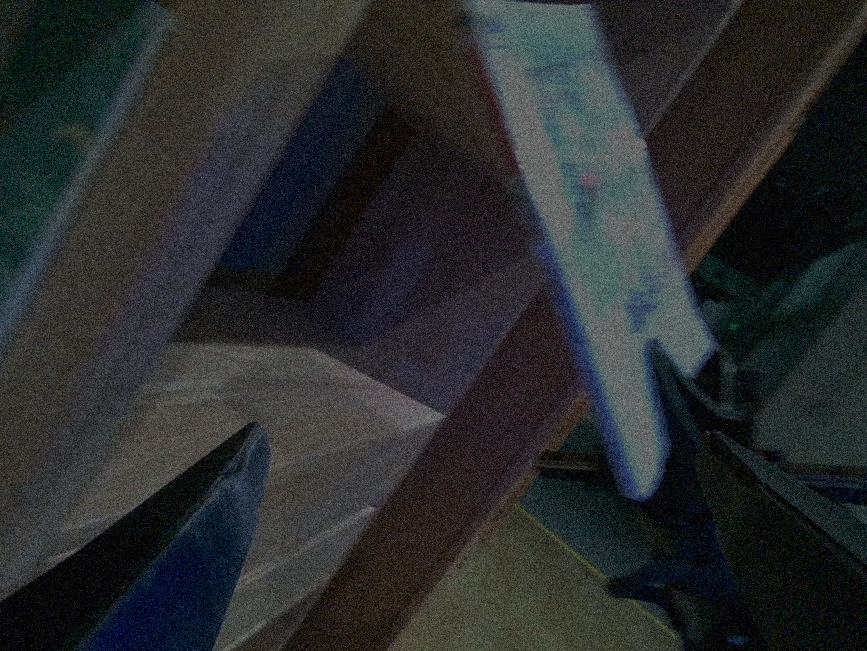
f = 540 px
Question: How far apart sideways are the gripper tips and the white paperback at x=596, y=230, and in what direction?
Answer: Right: 7.3 centimeters

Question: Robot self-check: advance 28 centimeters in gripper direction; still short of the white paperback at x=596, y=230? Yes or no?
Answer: No

